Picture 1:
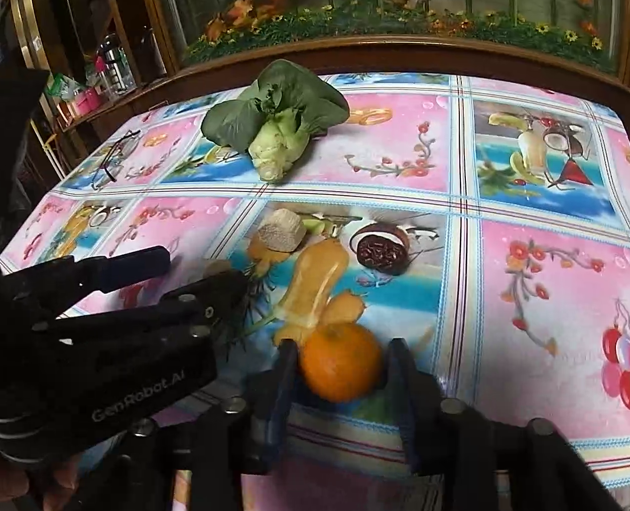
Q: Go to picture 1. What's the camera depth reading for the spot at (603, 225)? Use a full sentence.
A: From where the picture was taken, the spot at (603, 225) is about 14.0 centimetres away.
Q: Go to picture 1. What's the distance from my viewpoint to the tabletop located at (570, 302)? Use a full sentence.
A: In camera coordinates, the tabletop located at (570, 302) has a depth of 11.4 centimetres.
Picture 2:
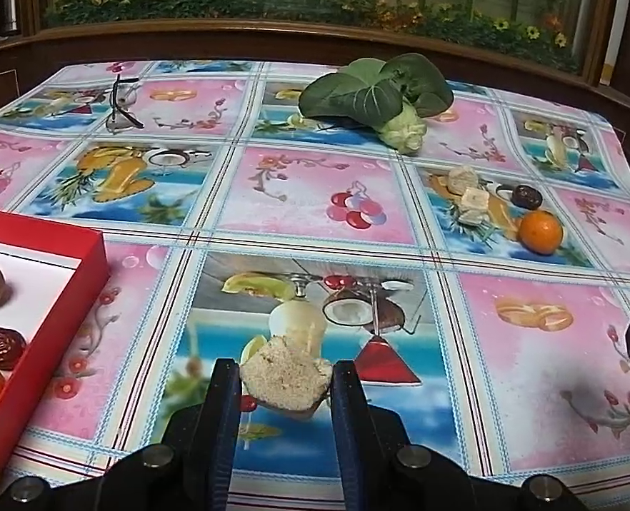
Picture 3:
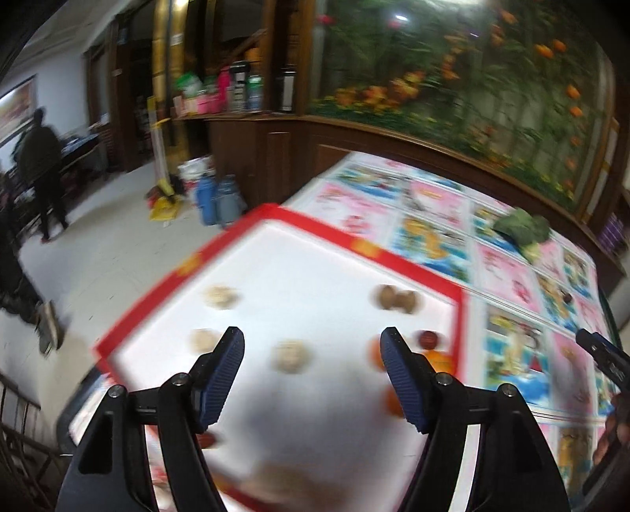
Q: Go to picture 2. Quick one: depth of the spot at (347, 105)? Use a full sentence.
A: The range from the camera to the spot at (347, 105) is 37.6 centimetres.
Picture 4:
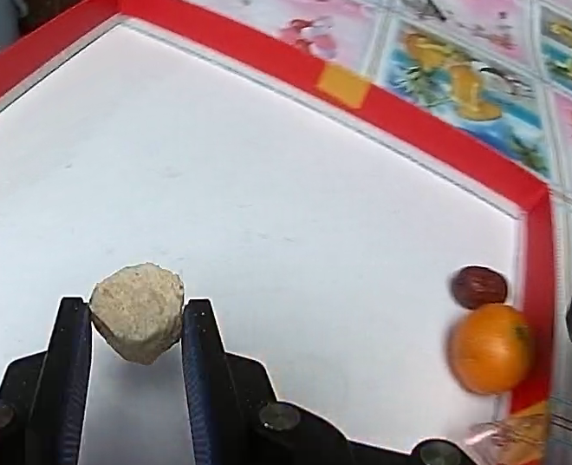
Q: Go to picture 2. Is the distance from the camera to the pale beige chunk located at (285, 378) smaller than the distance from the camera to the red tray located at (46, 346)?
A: Yes.
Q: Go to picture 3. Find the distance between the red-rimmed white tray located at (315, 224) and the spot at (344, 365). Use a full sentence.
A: Taking depth into account, the red-rimmed white tray located at (315, 224) and the spot at (344, 365) are 16.0 centimetres apart.
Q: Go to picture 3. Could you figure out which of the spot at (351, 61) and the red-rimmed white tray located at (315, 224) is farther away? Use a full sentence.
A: From the camera's viewpoint, the farther of the spot at (351, 61) and the red-rimmed white tray located at (315, 224) is the spot at (351, 61).
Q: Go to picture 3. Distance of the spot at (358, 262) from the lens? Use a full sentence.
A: The distance from the camera to the spot at (358, 262) is 26.6 centimetres.
